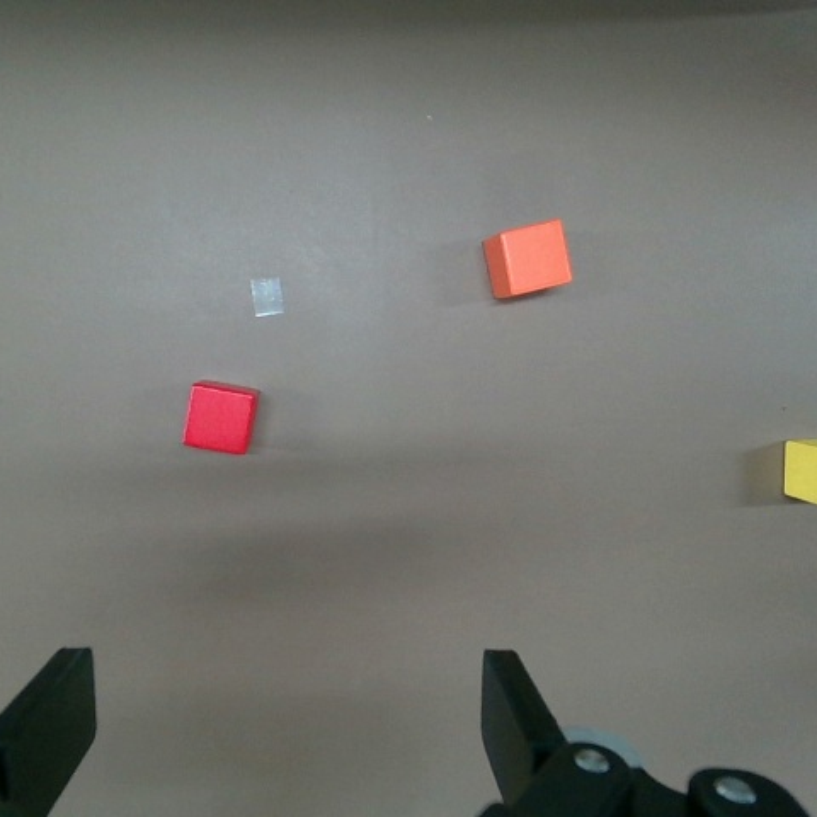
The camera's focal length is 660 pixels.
Would the orange cube seen at <528, 259> have to shift left in the image to move horizontally toward the red cube seen at <222, 417>?
a) yes
b) no
a
If the image were rotated 180 degrees, which side of the red cube seen at <222, 417> would the orange cube seen at <528, 259> be on, right or left?
a) right
b) left
b
If the items were listed from top to bottom as they appear in the image, would the orange cube seen at <528, 259> come before the red cube seen at <222, 417>?
a) no
b) yes
b
